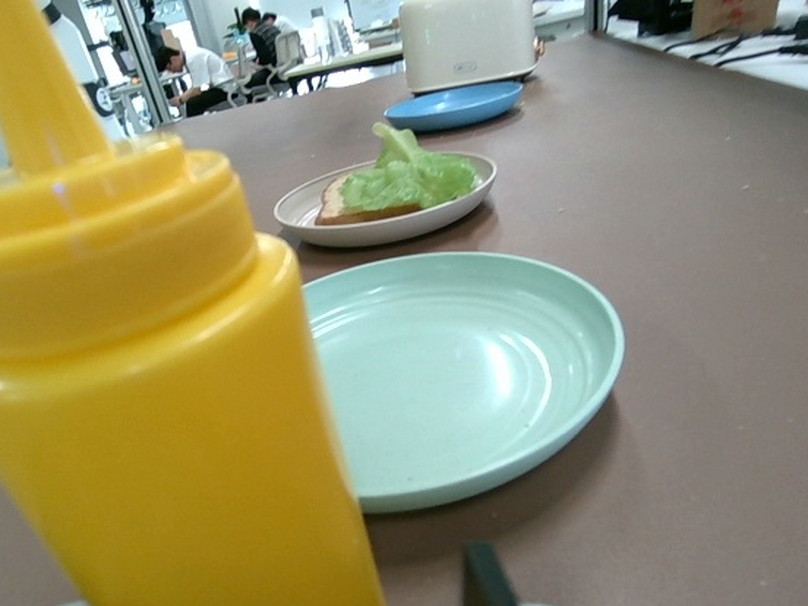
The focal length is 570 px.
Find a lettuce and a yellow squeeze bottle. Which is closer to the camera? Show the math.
Lettuce: pixel (409, 174), depth: about 45.9 cm
Yellow squeeze bottle: pixel (129, 372), depth: about 6.1 cm
Comparison: 6.1 < 45.9
Closer: yellow squeeze bottle
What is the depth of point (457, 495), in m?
0.188
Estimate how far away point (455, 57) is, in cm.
97.1
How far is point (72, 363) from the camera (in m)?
0.061
